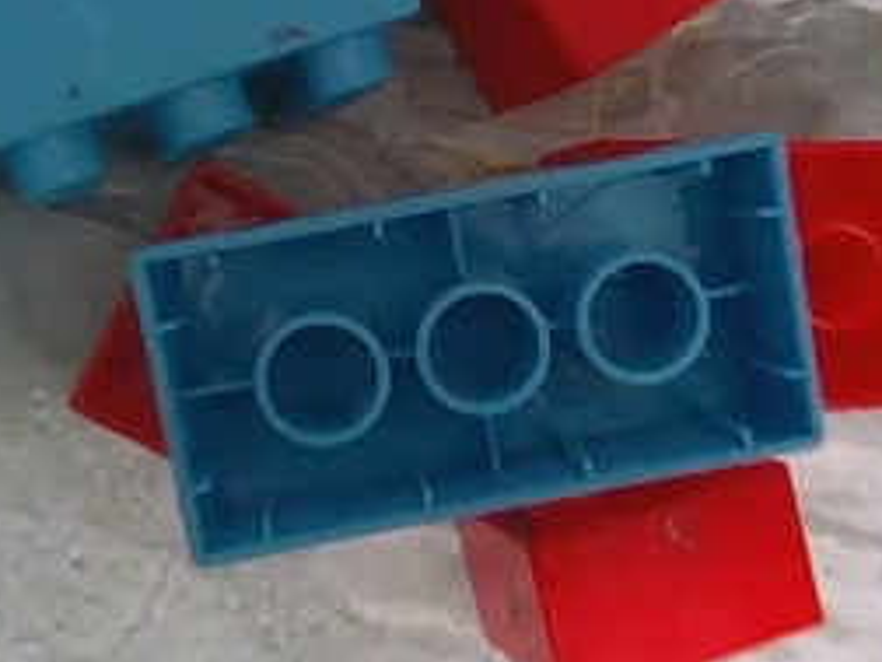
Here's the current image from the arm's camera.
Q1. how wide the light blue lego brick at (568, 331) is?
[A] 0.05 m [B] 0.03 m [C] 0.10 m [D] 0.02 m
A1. [B]

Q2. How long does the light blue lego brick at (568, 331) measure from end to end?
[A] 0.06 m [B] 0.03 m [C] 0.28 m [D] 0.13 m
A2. [A]

